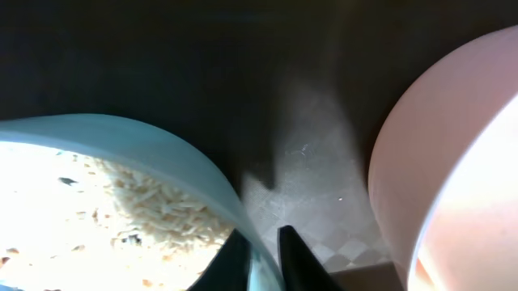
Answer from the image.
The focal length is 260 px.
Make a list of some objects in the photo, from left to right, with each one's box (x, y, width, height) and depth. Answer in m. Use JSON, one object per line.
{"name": "white rice grains", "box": [0, 151, 233, 140], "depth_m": 0.109}
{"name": "pink bowl", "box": [368, 27, 150, 264], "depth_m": 0.061}

